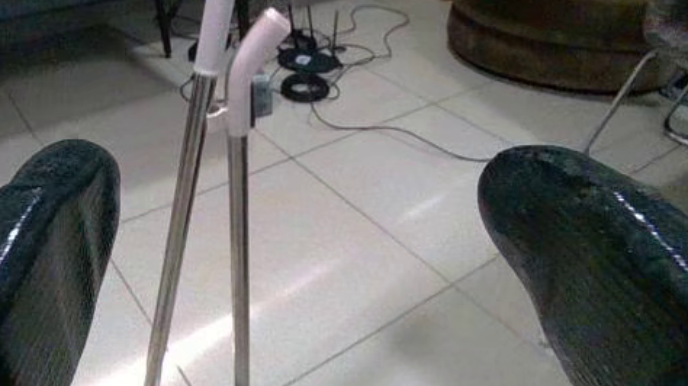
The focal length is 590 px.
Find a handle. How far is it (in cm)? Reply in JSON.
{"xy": [272, 26], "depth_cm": 47.5}
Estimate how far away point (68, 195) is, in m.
0.080
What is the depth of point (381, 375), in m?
0.985
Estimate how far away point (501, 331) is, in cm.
105.6
